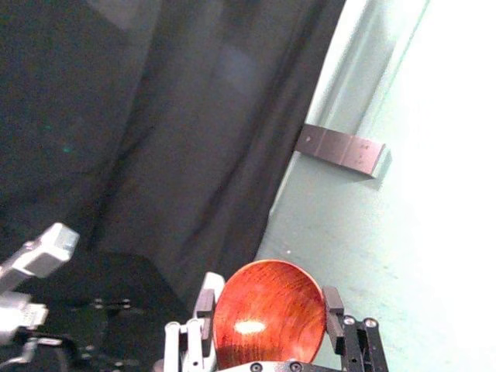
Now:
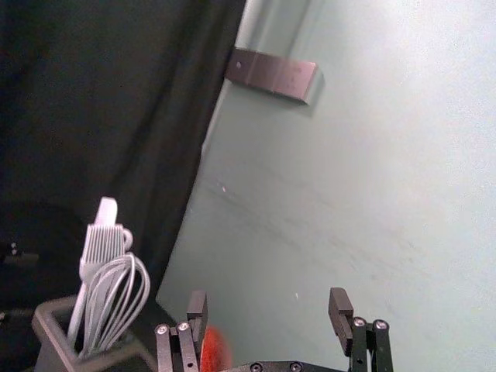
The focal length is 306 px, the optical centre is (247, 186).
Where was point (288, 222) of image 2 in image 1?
[353, 291]
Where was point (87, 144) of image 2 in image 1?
[172, 205]
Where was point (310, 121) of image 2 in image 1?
[376, 193]
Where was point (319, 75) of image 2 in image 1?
[386, 154]
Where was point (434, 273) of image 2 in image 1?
out of view
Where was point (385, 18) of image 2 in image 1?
[451, 103]
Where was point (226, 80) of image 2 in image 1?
[296, 151]
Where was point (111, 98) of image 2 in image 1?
[196, 167]
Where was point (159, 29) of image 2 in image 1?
[240, 110]
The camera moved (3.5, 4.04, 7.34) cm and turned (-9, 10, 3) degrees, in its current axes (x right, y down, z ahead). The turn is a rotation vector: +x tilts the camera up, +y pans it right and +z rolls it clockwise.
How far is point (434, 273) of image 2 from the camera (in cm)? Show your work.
Same point in image 1: out of view, so can't triangulate
Depth by eye ~ 58.6 cm
